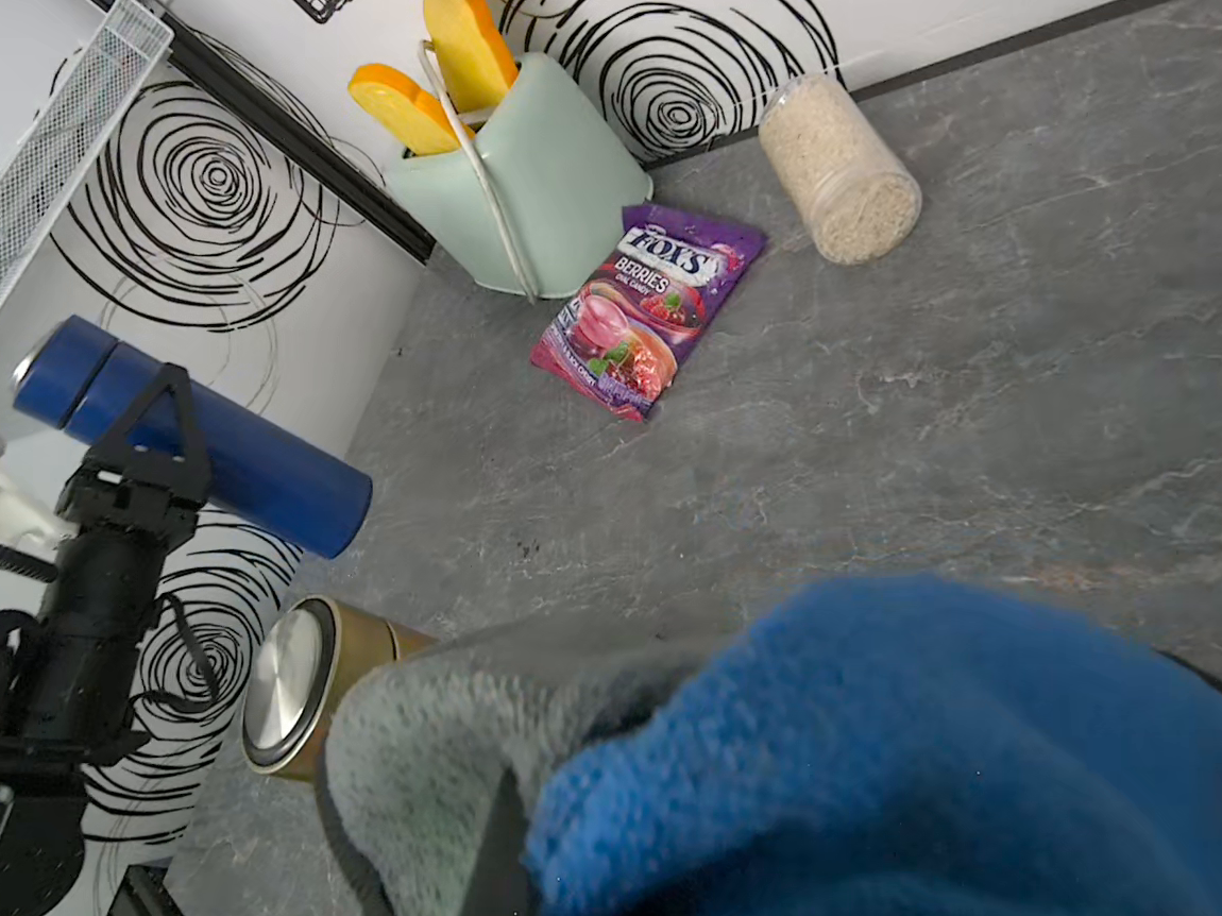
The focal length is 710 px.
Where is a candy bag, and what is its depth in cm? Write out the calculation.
Location: (644, 316)
Edge pixels: (583, 394), (703, 216)
Span in pixels = sqrt((703 - 583)^2 + (394 - 216)^2) = 215 px
Physical span ≈ 16.1 cm
Distance = focal length * physical span / span in pixels = 710 * 16.1 / 215 = 53.2 cm
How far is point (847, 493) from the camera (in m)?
0.400
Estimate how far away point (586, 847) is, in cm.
6.5
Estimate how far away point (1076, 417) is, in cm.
34.1
